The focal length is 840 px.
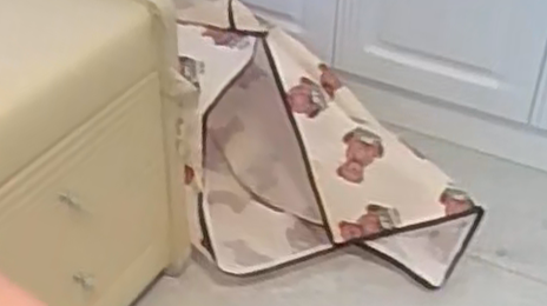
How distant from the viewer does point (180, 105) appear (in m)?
1.16

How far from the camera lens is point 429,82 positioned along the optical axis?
1612 millimetres

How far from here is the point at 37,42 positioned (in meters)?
1.16

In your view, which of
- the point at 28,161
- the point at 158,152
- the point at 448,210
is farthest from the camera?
the point at 448,210

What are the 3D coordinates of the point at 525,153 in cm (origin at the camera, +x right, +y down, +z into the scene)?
(47.2, 0.1, 157.8)

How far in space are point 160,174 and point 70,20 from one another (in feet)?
0.83

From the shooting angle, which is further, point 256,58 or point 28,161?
point 256,58

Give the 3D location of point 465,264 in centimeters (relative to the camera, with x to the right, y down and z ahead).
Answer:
(31.5, 18.3, 138.5)

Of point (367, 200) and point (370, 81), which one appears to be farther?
point (370, 81)

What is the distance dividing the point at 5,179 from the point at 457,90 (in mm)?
883

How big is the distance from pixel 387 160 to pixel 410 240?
0.489 ft

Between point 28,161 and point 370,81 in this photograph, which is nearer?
point 28,161

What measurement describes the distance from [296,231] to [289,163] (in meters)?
0.12

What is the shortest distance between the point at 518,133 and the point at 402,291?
406 mm

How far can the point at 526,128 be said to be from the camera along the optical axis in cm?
153.7

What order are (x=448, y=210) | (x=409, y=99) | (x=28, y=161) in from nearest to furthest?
(x=28, y=161)
(x=448, y=210)
(x=409, y=99)

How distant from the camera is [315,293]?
1.33 meters

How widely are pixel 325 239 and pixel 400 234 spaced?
0.403 feet

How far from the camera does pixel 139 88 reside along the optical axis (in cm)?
112.2

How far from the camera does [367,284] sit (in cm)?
134.2

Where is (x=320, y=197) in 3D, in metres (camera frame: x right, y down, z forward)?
(0.076, 0.072, 1.366)

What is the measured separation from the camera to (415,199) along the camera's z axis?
4.335ft

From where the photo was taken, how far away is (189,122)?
1177 mm
